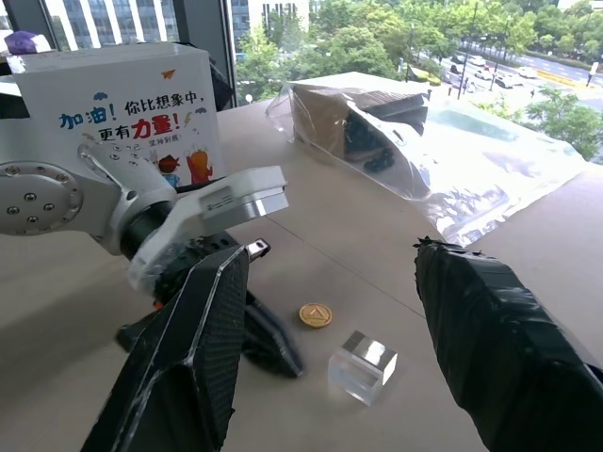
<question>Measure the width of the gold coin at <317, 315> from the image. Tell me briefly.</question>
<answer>Around 2.2 centimeters, I'd say.</answer>
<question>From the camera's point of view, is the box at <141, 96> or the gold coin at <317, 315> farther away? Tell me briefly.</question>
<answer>The box.</answer>
